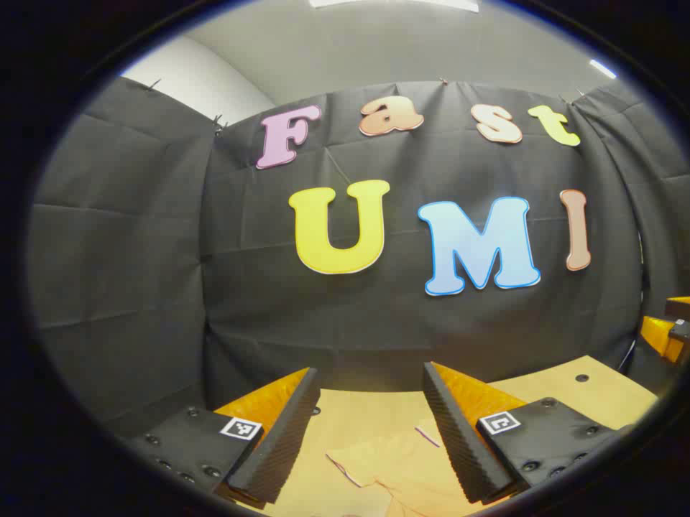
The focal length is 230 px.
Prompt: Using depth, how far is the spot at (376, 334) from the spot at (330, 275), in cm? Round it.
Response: 29 centimetres

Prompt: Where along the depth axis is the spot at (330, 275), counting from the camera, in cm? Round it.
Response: 83 centimetres

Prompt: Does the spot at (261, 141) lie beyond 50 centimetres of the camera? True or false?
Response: true

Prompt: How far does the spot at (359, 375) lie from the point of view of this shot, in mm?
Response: 727 millimetres

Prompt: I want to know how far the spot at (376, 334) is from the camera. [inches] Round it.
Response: 29 inches

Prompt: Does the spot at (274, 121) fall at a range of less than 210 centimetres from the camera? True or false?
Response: true

